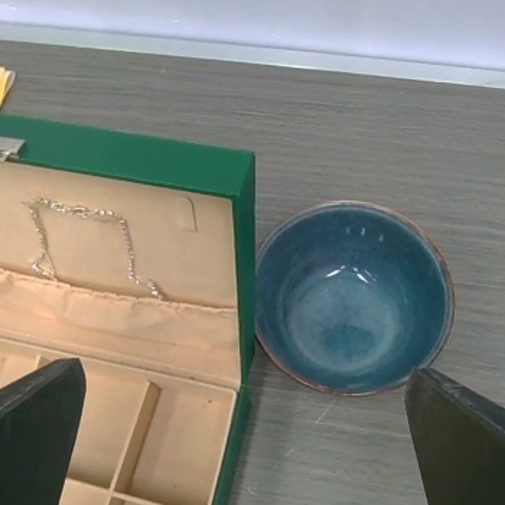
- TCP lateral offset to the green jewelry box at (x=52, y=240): 4 inches left
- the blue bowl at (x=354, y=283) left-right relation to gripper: right
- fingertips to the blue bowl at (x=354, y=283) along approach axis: 9 inches
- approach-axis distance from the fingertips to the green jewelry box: 6 inches
